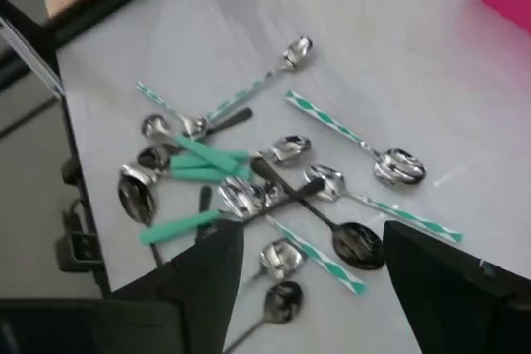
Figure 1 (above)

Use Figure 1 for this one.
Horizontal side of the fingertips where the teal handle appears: left
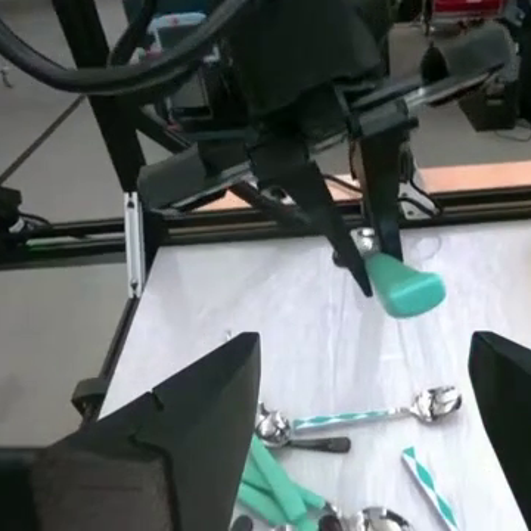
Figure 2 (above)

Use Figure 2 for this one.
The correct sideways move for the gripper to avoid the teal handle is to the left.
